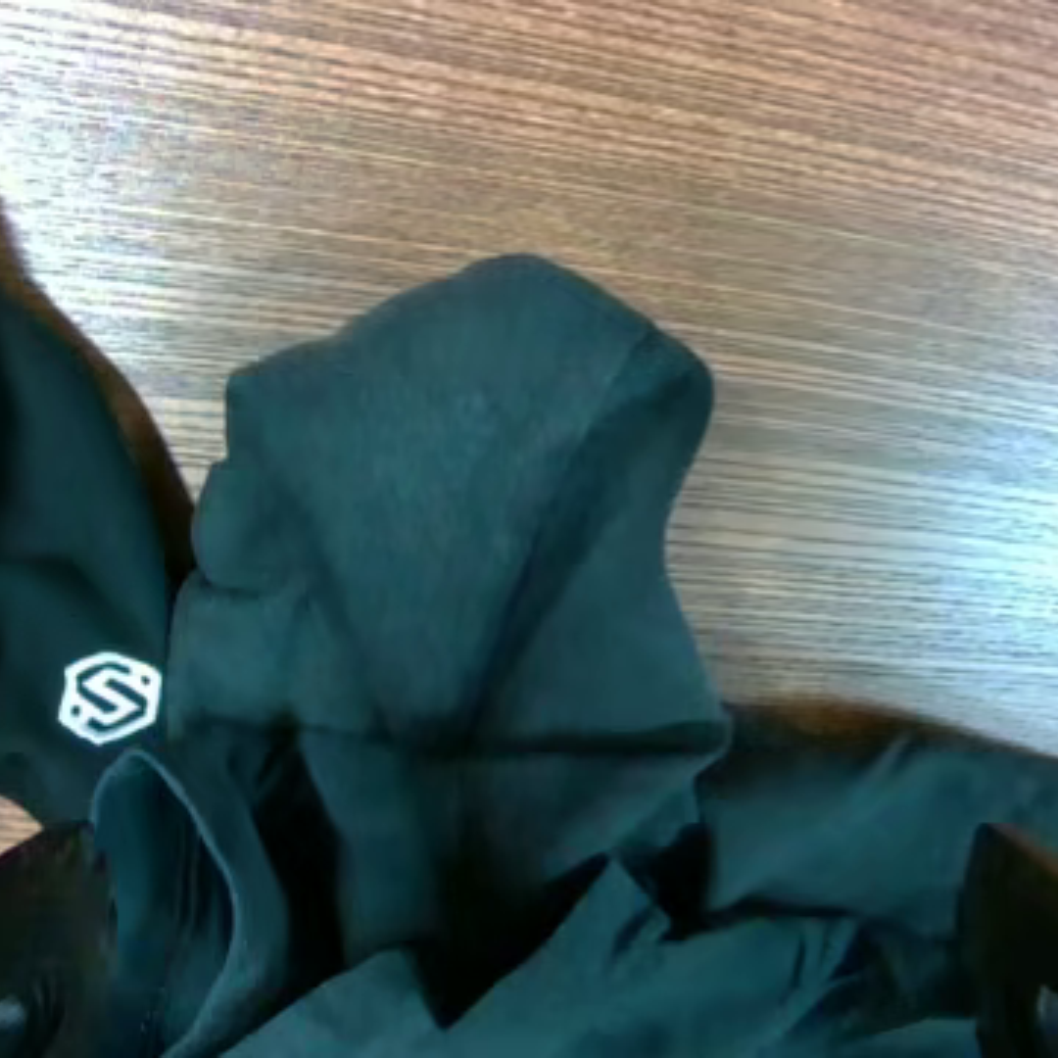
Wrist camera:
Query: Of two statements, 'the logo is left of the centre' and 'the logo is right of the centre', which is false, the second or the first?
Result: the second
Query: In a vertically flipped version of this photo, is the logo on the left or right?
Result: left
